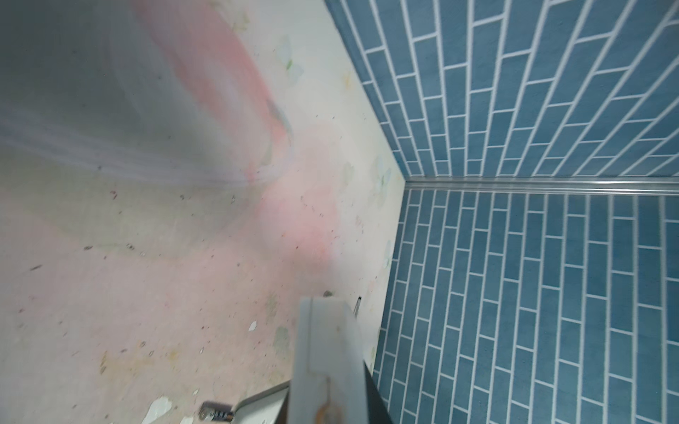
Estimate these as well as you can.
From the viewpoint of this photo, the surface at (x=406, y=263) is 797 millimeters away.
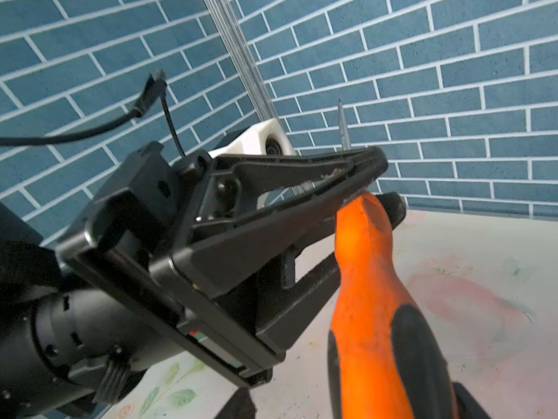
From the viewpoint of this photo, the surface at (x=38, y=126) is 574 millimeters away.
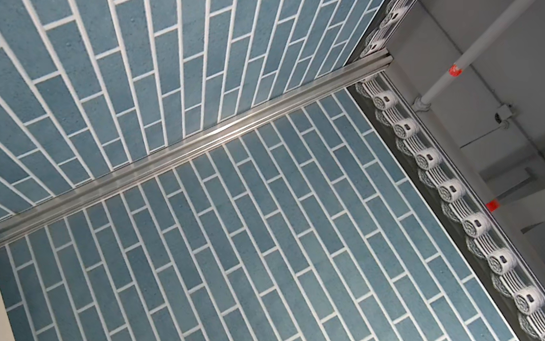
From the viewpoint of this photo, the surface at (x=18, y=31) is 335 millimeters away.
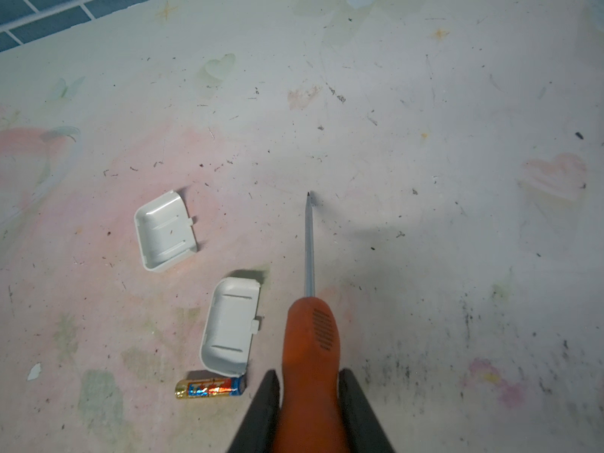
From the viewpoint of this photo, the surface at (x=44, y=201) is 251 millimeters away.
